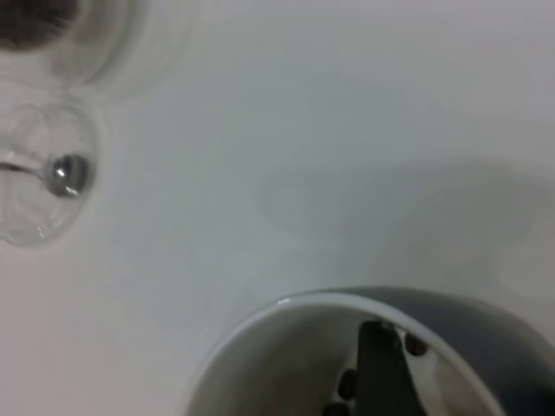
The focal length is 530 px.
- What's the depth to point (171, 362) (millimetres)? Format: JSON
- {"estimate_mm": 256}
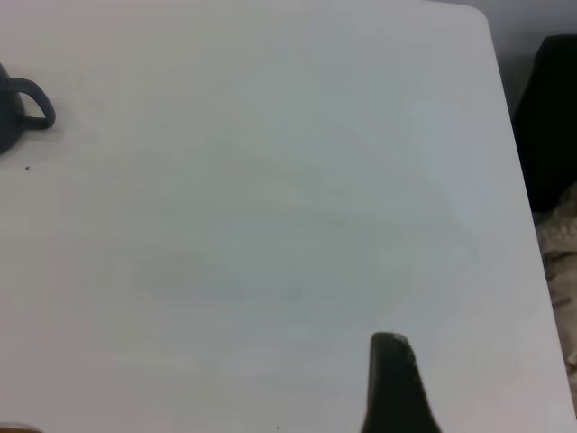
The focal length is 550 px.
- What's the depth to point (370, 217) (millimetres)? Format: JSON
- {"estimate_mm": 566}
